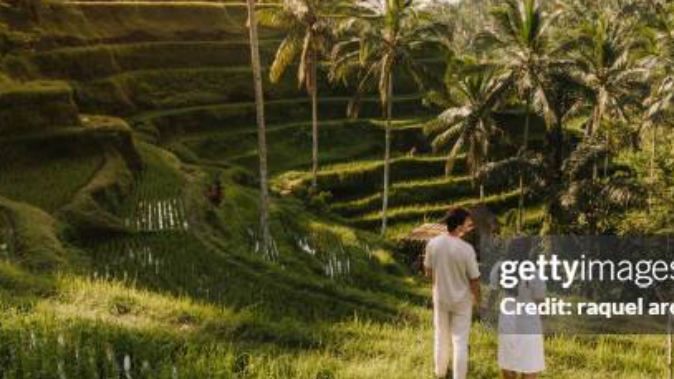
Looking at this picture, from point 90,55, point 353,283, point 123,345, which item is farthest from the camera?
point 90,55

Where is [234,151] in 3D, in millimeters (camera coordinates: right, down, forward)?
(-6196, -2322, 39308)

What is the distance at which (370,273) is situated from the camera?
22.8 metres

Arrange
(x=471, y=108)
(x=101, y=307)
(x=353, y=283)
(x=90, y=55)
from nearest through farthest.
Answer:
(x=101, y=307)
(x=353, y=283)
(x=471, y=108)
(x=90, y=55)

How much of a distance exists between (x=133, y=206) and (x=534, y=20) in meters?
16.0

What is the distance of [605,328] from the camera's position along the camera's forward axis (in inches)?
818

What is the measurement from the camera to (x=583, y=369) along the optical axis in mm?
8047

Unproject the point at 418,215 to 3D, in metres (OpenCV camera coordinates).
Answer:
(4.46, 1.45, 34.47)

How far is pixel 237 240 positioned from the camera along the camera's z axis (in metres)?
22.3

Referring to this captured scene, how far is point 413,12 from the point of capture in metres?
28.8

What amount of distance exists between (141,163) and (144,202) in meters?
4.65

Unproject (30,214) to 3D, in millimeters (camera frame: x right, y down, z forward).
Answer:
(-7605, 620, 16523)

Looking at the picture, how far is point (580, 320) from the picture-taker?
21.1 meters

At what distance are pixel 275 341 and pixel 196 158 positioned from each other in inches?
1104

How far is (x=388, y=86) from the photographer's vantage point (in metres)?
29.4

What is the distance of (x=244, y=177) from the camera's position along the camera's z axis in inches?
1343

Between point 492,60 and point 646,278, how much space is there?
1333 cm

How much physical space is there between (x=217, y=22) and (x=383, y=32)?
907 inches

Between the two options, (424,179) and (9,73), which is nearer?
(9,73)

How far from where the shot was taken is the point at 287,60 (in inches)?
1009

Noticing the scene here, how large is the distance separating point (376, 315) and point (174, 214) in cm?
961

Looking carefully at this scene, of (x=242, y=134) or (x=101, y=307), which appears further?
(x=242, y=134)

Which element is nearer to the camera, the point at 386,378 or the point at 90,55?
the point at 386,378
